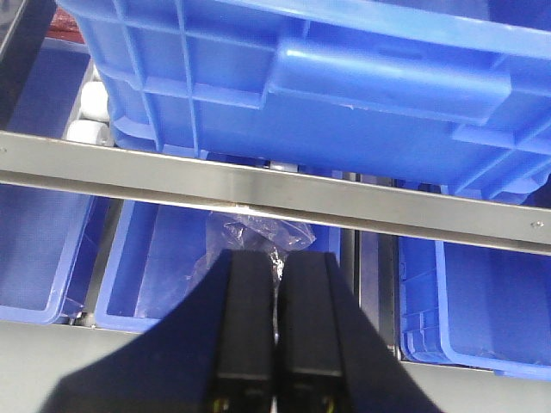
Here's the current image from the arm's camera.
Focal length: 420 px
Checking: how far is the spot at (83, 88) from the spot at (301, 318)?
(A) 500 millimetres (B) 335 millimetres
Answer:
(B) 335 millimetres
If I'm looking through this camera, how far away is the spot at (369, 375)?
(A) 19 millimetres (B) 73 millimetres (C) 38 millimetres
Answer:
(B) 73 millimetres
In this picture, how far from the camera is the spot at (366, 15)?
(A) 38 millimetres (B) 177 millimetres (C) 82 millimetres
Answer:
(B) 177 millimetres
In terms of distance from the camera, by what margin does the spot at (336, 71) exceed the spot at (301, 318)?
(A) 51 millimetres (B) 107 millimetres (C) 24 millimetres
Answer:
(B) 107 millimetres
Compute the depth of the spot at (83, 88) in camera coordinates.
(A) 212 millimetres (B) 74 millimetres (C) 125 millimetres (D) 361 millimetres
Answer:
(D) 361 millimetres
